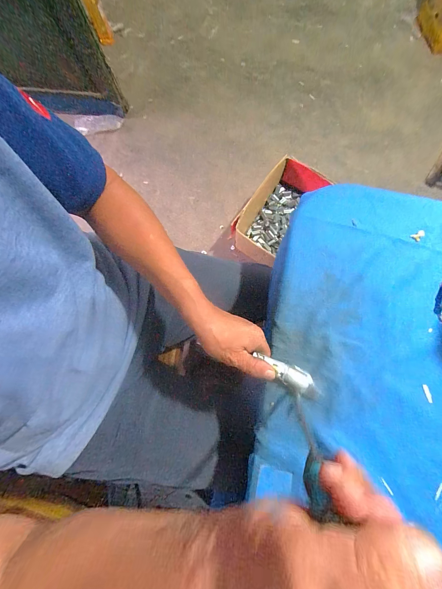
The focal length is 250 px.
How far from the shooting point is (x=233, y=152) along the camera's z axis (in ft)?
3.69

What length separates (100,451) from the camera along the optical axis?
41.5 cm

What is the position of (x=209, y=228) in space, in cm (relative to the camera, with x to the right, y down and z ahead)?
(-4.5, -29.7, 106.0)

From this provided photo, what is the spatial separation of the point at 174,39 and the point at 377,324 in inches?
65.31

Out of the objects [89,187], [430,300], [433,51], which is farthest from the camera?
[433,51]

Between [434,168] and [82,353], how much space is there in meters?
1.55

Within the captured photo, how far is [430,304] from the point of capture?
35.0 cm

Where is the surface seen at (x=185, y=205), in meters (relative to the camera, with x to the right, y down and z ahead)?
(-0.150, -0.406, 1.083)

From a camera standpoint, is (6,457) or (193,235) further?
(193,235)

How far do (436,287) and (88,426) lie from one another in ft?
1.80

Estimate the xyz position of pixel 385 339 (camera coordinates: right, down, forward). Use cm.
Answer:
(23.8, 6.2, 35.0)

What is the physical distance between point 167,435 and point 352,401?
11.35 inches

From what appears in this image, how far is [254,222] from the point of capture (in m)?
1.03

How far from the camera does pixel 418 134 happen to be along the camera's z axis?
1.12 metres

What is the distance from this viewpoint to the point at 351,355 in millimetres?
348

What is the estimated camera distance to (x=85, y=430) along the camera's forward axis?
0.39 meters

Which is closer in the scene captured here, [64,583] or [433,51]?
[64,583]

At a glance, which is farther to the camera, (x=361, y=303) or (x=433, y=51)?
(x=433, y=51)

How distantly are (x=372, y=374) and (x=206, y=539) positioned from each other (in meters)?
0.29

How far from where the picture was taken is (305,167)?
912mm

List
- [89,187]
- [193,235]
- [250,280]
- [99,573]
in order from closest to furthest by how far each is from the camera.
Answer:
[99,573]
[89,187]
[250,280]
[193,235]

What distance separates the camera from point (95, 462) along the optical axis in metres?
0.41

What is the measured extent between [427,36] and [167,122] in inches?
67.96
